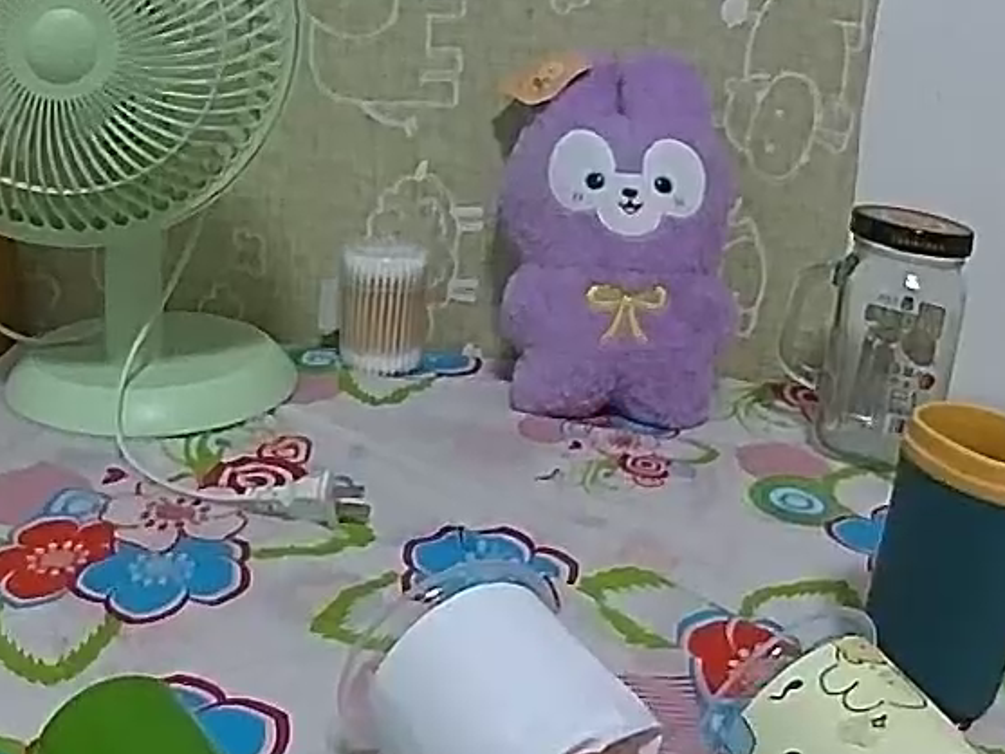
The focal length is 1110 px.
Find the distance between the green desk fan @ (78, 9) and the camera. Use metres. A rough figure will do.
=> roughly 0.46 metres
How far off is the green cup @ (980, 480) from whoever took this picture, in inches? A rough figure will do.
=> roughly 14 inches
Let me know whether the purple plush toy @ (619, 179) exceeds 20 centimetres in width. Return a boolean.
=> false
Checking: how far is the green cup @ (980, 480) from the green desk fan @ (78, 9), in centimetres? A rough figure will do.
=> roughly 42 centimetres
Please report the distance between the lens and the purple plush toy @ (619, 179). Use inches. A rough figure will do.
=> roughly 24 inches
